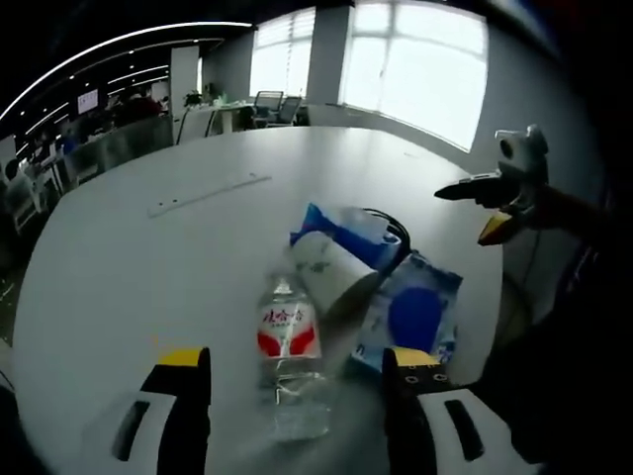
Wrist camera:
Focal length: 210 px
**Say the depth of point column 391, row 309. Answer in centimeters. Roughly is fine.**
23 centimeters

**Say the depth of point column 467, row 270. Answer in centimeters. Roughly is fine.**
31 centimeters

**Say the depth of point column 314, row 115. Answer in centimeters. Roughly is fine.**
193 centimeters

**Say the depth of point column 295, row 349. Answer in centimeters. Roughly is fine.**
15 centimeters

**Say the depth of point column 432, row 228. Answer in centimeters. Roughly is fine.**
40 centimeters

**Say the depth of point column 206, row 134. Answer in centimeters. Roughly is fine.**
97 centimeters

